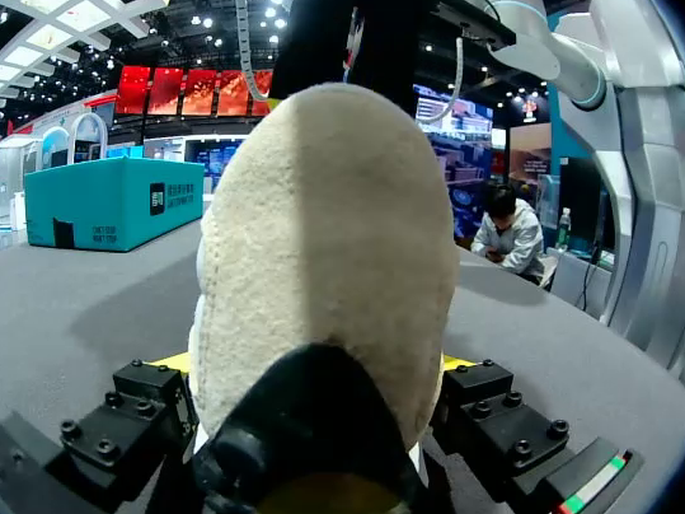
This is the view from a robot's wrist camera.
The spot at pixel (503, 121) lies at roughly 3.8 m from the camera.
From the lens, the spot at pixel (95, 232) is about 0.3 m away.
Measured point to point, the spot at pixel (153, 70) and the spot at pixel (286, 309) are 6.0 m apart.
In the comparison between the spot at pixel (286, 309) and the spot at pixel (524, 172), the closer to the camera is the spot at pixel (286, 309).
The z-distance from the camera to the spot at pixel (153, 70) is 3.3 m.
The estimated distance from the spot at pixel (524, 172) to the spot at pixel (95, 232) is 4.8 m.
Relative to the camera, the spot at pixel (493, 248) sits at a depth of 1.5 m.
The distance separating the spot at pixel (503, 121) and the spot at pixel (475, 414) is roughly 5.3 m.
